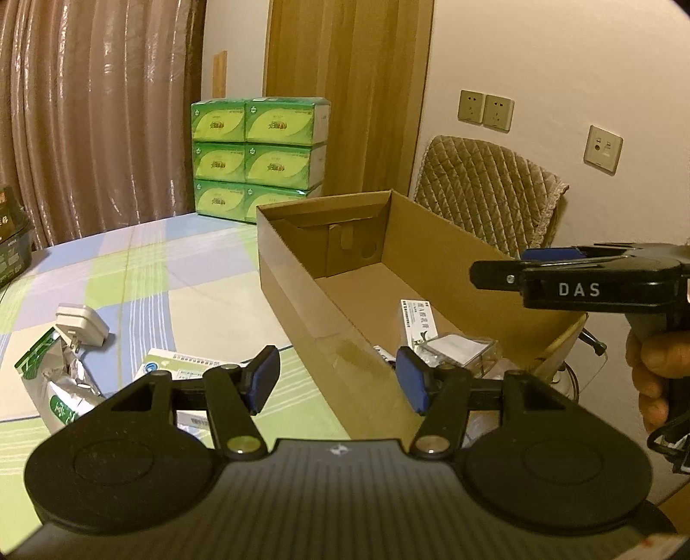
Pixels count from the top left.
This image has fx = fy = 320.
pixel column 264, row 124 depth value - 0.514m
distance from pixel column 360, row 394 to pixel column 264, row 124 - 0.481m
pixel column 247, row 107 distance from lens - 0.505m
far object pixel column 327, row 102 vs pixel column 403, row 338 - pixel column 327, row 102
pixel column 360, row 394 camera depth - 0.222m
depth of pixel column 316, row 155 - 0.557m
